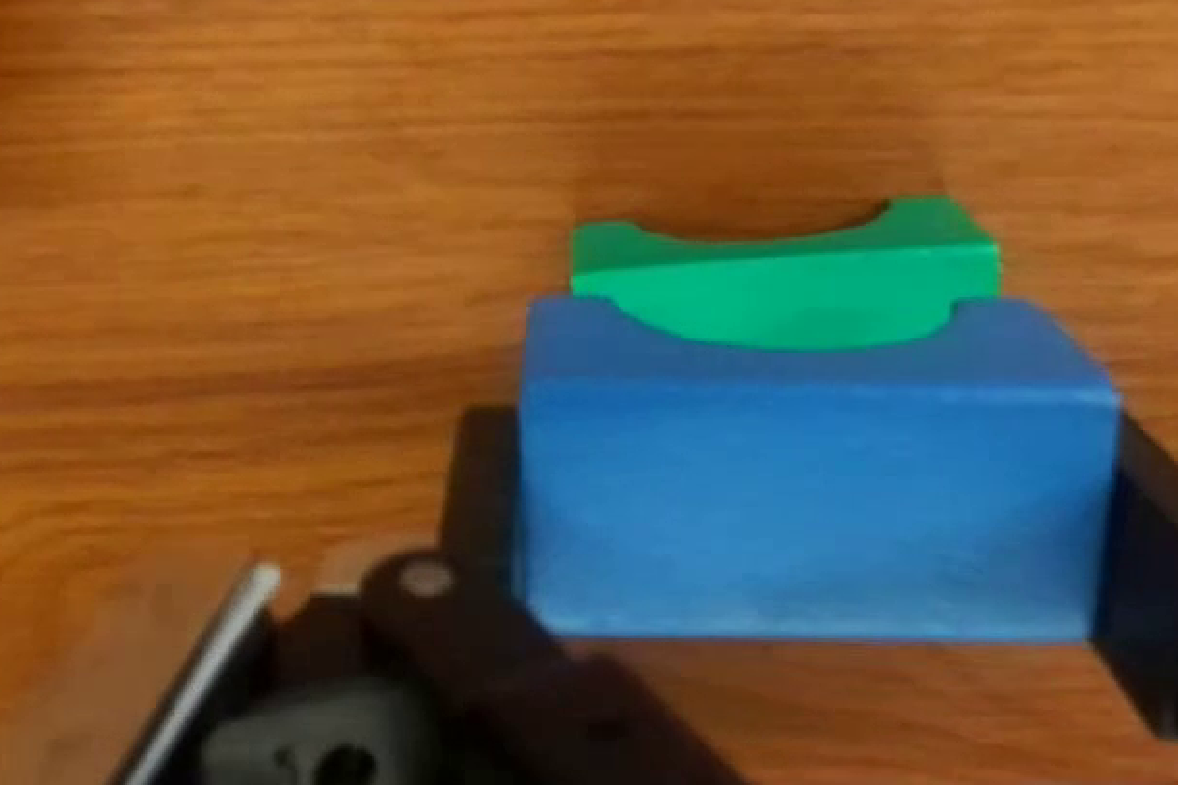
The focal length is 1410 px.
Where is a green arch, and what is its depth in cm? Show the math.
Pixel: (789, 294)
Endpoints: (579, 296), (998, 263)
Size in pixels = sqrt((998 - 579)**2 + (296 - 263)**2) = 420 px
Physical size ~ 5.1 cm
Depth = focal length * physical size / size in pixels = 1410 * 5.1 / 420 = 17.1 cm
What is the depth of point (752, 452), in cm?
14.6
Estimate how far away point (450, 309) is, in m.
0.25
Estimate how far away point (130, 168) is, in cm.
24.0
